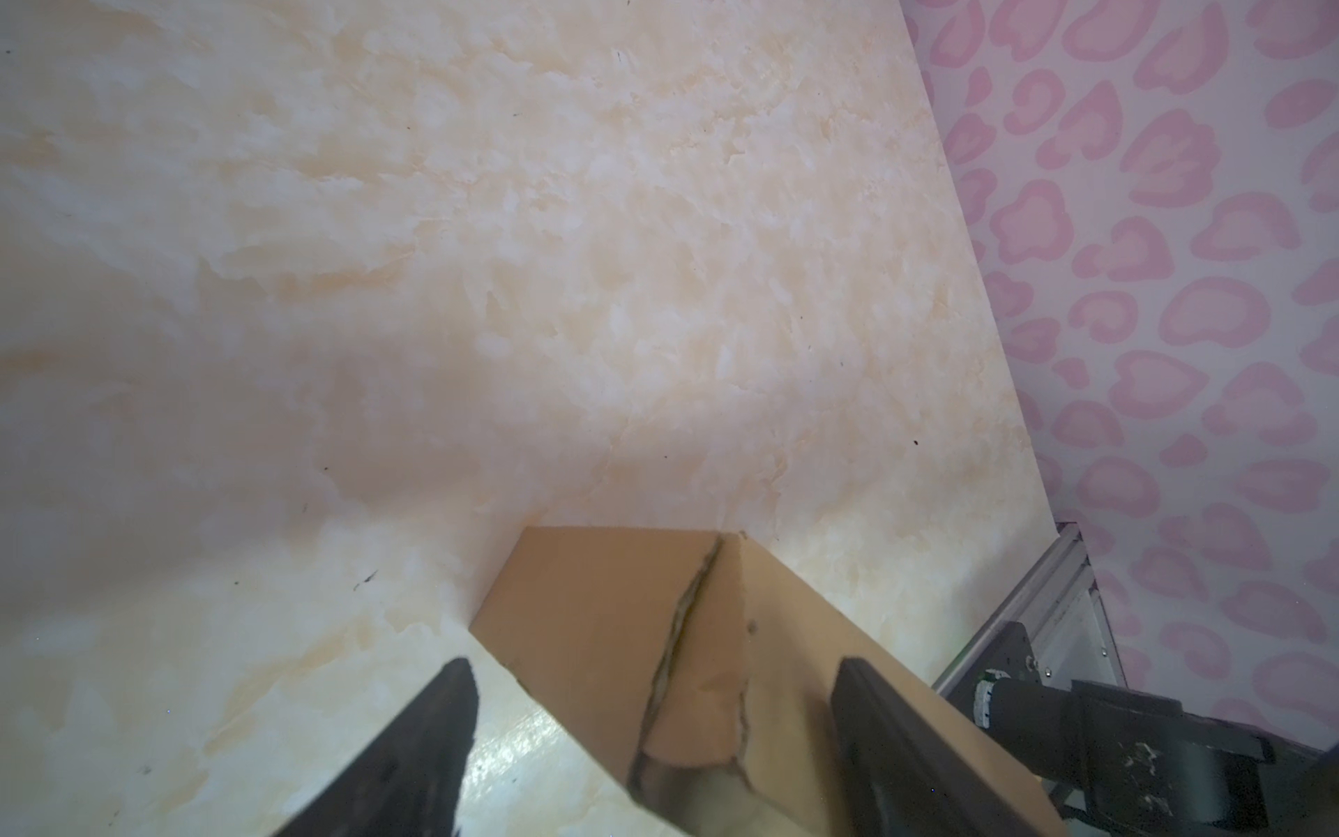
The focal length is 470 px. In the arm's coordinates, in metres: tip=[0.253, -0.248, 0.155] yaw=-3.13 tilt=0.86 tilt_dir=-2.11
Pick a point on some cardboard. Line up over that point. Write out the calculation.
Cardboard: pixel (676, 646)
Going straight down, the gripper lands at: (647, 689)
Gap right in the picture ≈ 0.006 m
Gap up in the picture ≈ 0.007 m
Picture right, in the arm's axes = (cos(yaw), sin(yaw)) = (cos(-3.13), sin(-3.13)) = (-1.000, -0.012)
Picture up, in the arm's axes = (-sin(yaw), cos(yaw)) = (0.012, -1.000)
Move = gap right × picture right + gap up × picture up = 0.006 × (-1.000, -0.012) + 0.007 × (0.012, -1.000) = (-0.006, -0.007) m
Target = tip + move = (0.253, -0.248) + (-0.006, -0.007) = (0.247, -0.255) m
Distance to move = √((-0.006)² + (-0.007)²) = 0.009 m
Lined up to begin with (within 0.02 m)? 0.009 < 0.02, so yes
